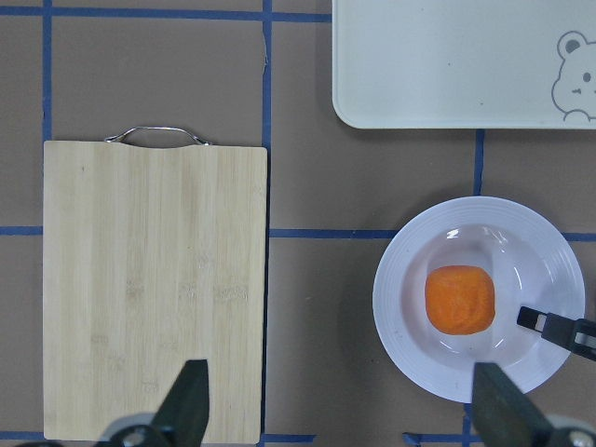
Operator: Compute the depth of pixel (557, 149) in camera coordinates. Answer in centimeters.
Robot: 49.0
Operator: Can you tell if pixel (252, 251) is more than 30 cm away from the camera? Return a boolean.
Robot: True
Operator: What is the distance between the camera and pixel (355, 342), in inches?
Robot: 19.6
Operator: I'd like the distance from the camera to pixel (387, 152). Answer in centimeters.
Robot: 48.6
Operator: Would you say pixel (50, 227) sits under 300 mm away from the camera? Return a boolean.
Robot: False
